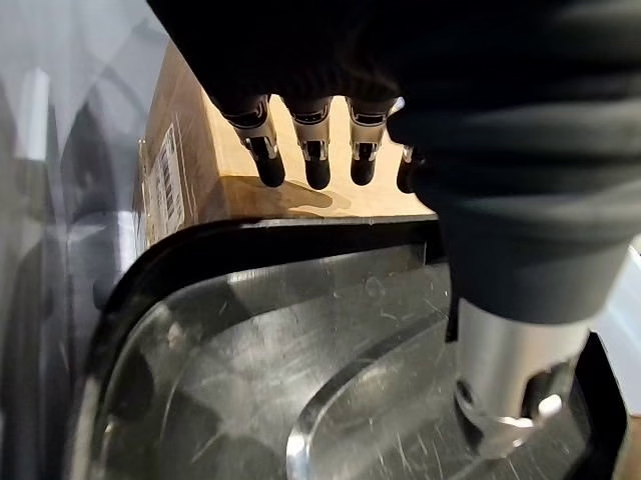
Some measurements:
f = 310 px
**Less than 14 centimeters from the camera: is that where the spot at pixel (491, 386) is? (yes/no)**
Yes.

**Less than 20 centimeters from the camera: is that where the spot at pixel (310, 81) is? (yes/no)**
Yes.

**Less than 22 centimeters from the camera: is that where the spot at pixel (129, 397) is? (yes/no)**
Yes.

